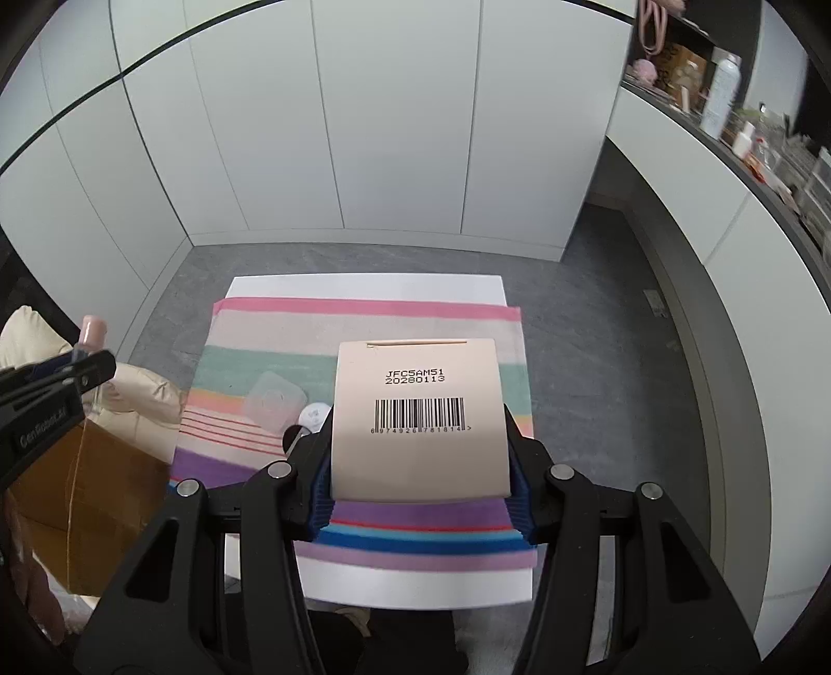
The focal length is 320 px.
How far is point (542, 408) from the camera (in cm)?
90.5
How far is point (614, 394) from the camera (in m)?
0.916
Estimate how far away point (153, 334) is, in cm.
105.2
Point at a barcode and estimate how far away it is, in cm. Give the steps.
Position in the image: (393, 413)
Edges: (375, 415), (464, 413)
Size in the image = sqrt((464 - 375)^2 + (415 - 413)^2) = 89 px
Physical size ≈ 2.5 cm
Distance = focal length * physical size / size in the image = 320 * 2.5 / 89 = 9.0 cm
